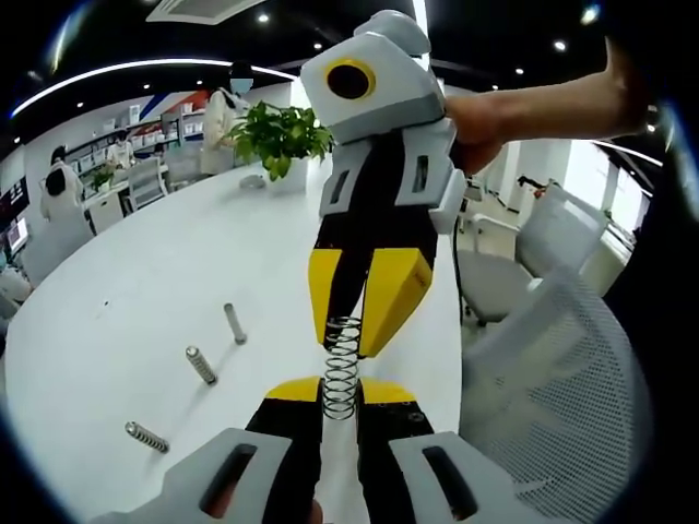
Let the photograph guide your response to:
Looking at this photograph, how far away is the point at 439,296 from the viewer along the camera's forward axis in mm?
346

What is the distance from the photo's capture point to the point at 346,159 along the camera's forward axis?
0.137m

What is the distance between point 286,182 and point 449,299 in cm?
62.8

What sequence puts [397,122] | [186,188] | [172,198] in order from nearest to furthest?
[397,122] < [172,198] < [186,188]

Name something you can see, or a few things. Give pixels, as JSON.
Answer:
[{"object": "small steel spring", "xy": [342, 367]}]

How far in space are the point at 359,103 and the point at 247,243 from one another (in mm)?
413

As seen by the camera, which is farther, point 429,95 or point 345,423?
point 345,423

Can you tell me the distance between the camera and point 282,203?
66.9 cm

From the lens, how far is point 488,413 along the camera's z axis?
186 millimetres

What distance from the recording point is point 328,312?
0.340 feet

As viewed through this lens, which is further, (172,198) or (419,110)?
(172,198)

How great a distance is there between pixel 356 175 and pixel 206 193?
3.061ft

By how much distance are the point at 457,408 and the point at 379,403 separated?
184mm

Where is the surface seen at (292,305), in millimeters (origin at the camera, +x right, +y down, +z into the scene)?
(-72, 47, 318)

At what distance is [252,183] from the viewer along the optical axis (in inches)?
32.58

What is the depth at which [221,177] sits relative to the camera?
107.1 cm

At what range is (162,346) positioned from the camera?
229 mm

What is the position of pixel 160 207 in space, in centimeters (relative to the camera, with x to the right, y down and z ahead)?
(-74.9, -26.1, 69.7)
